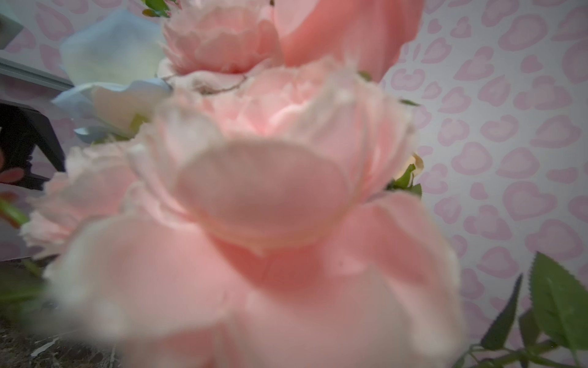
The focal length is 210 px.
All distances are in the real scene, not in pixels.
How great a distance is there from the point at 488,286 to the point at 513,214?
0.15 metres

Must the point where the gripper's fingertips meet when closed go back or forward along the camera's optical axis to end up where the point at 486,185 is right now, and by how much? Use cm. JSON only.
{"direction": "forward", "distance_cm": 36.2}

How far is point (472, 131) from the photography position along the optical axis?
47.8cm

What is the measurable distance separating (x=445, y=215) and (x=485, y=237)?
0.08m

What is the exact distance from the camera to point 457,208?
0.48 m

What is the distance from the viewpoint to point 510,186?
434 millimetres

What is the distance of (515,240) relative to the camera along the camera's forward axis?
425 mm

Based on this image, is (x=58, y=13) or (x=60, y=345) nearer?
(x=60, y=345)

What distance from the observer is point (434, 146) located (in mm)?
517

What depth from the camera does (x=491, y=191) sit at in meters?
0.45

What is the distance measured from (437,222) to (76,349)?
0.76 meters

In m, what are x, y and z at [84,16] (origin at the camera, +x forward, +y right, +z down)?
(0.496, -0.503, -0.380)

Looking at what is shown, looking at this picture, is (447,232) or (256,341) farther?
(447,232)

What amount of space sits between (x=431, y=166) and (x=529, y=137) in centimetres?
17.5

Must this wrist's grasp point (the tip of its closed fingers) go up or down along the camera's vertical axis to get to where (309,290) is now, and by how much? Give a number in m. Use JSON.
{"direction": "up", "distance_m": 0.027}

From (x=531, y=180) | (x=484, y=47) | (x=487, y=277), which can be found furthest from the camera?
(x=484, y=47)

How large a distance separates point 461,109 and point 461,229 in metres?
0.26

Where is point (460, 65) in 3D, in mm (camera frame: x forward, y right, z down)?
(498, 410, -270)

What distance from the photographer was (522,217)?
1.382 ft

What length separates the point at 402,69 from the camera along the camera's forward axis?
57.0cm

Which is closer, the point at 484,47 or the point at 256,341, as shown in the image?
the point at 256,341

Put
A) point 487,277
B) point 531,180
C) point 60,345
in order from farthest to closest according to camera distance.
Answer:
1. point 487,277
2. point 531,180
3. point 60,345

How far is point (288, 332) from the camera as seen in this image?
4.4cm

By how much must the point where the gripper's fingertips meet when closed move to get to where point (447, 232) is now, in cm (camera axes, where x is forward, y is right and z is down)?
(39.5, 37.1, 5.6)

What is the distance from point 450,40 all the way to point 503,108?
20.4 cm

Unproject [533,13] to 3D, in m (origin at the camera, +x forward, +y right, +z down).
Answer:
(0.432, 0.510, -0.336)

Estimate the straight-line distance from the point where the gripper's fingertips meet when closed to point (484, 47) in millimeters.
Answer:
682
